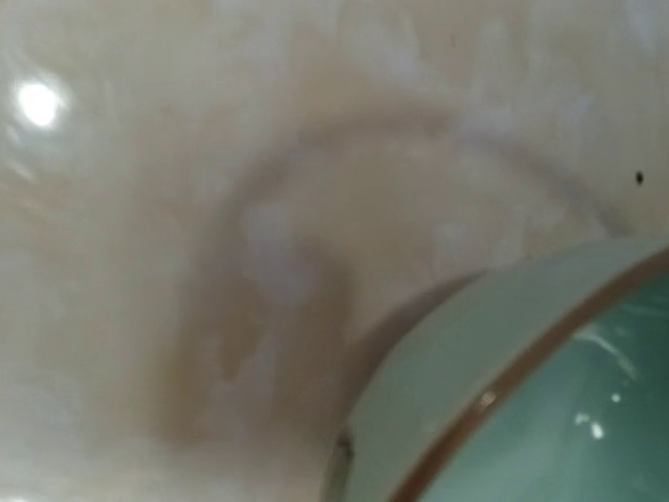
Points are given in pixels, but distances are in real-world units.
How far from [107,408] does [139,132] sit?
2.45 inches

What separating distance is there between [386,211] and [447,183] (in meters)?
0.018

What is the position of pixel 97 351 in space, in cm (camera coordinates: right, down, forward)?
(-5.3, 2.2, 12.2)

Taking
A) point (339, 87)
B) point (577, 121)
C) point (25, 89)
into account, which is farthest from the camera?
point (577, 121)

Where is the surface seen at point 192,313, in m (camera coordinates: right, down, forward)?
(-0.032, 0.014, 0.128)

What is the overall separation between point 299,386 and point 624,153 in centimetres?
11.8

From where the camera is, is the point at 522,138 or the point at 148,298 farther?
the point at 522,138

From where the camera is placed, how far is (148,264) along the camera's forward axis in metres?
0.125

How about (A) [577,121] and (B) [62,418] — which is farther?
(A) [577,121]

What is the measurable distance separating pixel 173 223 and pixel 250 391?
43 mm

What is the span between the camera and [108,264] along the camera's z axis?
12.2cm

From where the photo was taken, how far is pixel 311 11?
0.435 ft

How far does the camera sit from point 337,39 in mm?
135

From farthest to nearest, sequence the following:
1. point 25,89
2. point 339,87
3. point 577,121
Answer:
point 577,121, point 339,87, point 25,89

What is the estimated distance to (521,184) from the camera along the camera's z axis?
15.3 centimetres

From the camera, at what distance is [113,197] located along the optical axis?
0.399 ft

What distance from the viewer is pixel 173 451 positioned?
12.9 cm

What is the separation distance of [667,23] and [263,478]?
184 millimetres

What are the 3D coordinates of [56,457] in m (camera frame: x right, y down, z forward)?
(-0.063, 0.047, 0.120)

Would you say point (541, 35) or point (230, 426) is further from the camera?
point (541, 35)

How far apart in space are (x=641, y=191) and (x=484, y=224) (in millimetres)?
59

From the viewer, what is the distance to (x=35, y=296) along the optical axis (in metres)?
0.117

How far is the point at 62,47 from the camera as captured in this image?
116mm
